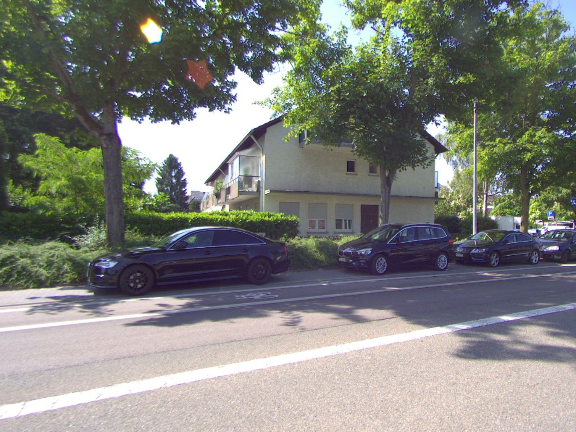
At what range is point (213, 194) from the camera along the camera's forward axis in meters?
37.0

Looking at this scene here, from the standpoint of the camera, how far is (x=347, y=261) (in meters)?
12.1

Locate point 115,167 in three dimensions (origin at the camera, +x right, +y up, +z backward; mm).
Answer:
(-5007, 1368, -11471)

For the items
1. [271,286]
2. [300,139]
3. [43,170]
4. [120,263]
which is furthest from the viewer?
[300,139]

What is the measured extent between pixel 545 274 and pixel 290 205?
14.2 metres

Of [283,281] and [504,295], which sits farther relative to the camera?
[283,281]

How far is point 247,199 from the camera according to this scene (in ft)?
87.9

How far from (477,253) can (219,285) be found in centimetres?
1022

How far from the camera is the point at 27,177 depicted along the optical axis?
2573 cm

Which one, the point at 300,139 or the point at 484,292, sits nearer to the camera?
the point at 484,292

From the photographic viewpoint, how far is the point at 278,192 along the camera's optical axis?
2221 centimetres

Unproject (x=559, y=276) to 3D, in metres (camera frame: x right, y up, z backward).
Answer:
(7.79, -1.67, -10.17)

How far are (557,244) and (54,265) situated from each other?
1930 cm

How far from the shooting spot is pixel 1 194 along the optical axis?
14.3 metres

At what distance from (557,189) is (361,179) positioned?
74.1 feet

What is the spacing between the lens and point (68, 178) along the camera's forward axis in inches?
564

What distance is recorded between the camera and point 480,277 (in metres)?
10.3

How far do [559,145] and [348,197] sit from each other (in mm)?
11507

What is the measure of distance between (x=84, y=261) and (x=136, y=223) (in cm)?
444

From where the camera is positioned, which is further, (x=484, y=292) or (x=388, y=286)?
(x=388, y=286)

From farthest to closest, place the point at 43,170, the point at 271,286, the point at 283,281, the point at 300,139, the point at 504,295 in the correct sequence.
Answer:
1. the point at 300,139
2. the point at 43,170
3. the point at 283,281
4. the point at 271,286
5. the point at 504,295

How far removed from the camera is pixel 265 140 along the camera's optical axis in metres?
22.1

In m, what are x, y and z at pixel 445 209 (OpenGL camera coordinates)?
(13.78, 0.58, -31.87)
